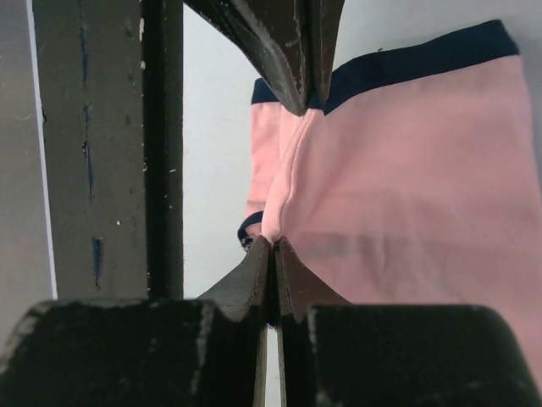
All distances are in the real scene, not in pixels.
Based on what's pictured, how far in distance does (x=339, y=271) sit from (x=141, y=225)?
17.5cm

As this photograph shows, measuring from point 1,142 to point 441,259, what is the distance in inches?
16.00

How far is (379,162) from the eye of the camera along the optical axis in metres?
0.176

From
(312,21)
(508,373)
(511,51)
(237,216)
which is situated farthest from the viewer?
(237,216)

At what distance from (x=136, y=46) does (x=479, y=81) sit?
0.227m

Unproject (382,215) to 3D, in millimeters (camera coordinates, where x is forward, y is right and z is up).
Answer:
(176, 57, -5)

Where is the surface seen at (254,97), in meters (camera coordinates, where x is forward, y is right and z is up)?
(0.210, -0.013, 0.068)

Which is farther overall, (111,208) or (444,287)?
(111,208)

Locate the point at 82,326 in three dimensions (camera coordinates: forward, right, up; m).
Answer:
(0.033, -0.019, -0.012)

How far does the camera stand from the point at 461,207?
0.548 feet

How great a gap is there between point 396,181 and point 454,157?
0.030 m

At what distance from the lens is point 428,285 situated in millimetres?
173

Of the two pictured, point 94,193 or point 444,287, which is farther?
point 94,193

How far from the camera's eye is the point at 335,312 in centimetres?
3.4

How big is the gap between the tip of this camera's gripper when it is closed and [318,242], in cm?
3.5

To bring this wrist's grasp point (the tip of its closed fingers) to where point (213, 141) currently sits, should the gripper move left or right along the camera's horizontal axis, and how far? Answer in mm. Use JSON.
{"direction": "left", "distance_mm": 42}

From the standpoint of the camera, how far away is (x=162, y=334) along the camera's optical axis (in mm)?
33

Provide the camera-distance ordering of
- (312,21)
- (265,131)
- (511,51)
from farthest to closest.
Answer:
(265,131) > (511,51) > (312,21)

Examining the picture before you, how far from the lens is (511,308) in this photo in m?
0.165

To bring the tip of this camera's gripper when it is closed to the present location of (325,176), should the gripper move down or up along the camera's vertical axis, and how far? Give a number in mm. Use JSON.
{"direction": "up", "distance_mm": 32}

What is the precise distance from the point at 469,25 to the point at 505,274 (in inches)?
4.93

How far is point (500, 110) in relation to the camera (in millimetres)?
156

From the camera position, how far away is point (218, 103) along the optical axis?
0.227 meters

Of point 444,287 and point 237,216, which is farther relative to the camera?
point 237,216

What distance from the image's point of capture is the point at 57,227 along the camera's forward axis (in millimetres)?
313

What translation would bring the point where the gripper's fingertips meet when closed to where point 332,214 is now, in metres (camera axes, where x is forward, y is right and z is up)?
(0.027, 0.032, 0.012)

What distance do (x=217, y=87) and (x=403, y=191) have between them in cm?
13.9
